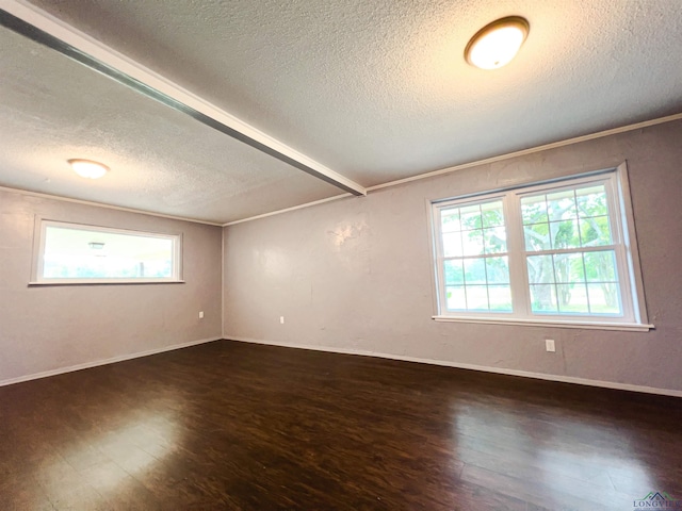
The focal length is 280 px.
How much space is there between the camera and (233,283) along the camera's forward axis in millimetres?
5801

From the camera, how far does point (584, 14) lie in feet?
4.81

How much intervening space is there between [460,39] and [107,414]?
12.7ft

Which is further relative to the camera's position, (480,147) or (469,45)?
(480,147)

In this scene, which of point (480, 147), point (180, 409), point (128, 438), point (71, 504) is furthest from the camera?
point (480, 147)

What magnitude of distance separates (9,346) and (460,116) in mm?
5685

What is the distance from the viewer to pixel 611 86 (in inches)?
80.9

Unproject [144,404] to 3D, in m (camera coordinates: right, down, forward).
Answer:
(-1.86, 1.41, 2.62)

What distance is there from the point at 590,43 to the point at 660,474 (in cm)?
244

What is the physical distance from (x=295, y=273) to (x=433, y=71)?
3708 millimetres

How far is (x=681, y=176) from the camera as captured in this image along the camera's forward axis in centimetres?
243

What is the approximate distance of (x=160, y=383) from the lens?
318cm

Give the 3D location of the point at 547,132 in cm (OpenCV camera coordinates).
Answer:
(200, -120, 270)

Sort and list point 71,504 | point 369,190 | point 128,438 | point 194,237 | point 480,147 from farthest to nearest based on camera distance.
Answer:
point 194,237 → point 369,190 → point 480,147 → point 128,438 → point 71,504

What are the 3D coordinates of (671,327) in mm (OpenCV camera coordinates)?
(2879, 626, 2414)

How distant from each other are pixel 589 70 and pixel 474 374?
2.86 m

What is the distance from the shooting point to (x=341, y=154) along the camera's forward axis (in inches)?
119

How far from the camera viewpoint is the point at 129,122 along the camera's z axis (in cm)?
222

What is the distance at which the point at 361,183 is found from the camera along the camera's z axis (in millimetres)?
3988

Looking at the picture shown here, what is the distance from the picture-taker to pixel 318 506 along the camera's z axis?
1353mm

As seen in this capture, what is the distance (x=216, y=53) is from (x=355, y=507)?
8.37 ft

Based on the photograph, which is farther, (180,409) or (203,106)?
(180,409)
